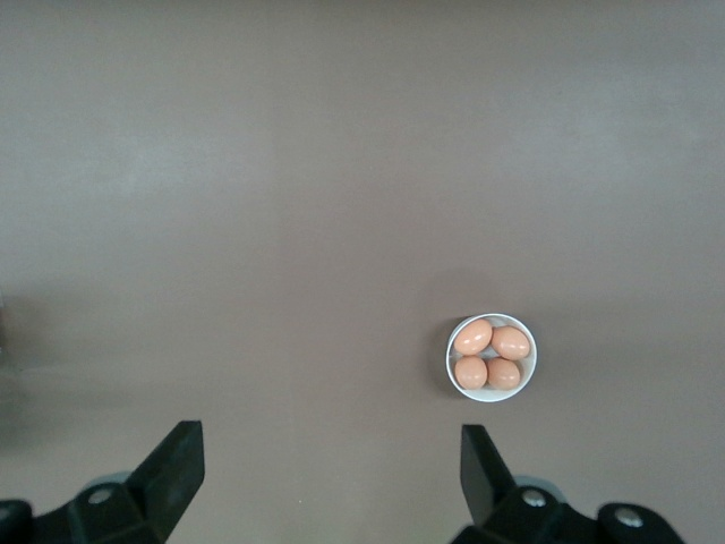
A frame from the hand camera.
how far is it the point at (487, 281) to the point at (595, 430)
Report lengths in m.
Roughly 0.279 metres in a straight line.
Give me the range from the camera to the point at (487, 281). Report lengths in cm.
The depth is 60.4 centimetres.
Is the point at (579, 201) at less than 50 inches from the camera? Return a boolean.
True
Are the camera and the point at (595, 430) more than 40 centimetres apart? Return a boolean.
True
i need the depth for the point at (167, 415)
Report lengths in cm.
It's 61.4 centimetres away.
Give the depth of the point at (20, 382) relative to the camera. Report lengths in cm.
Its depth is about 60.0 centimetres.
